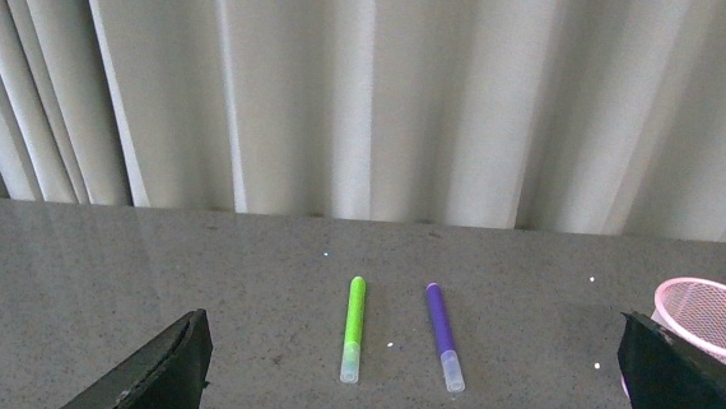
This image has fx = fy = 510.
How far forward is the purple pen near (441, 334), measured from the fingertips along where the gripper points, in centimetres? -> Around 28.9 centimetres
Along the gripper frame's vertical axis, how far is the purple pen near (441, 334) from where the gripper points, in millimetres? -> Down by 262 millimetres
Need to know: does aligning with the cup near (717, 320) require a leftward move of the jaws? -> No
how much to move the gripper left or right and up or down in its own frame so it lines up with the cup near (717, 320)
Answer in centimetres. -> Right by 29.7 centimetres and down by 21.9 centimetres
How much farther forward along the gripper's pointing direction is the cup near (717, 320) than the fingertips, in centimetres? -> Around 25.7 centimetres
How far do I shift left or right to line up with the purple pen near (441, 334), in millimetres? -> Right by 65 millimetres
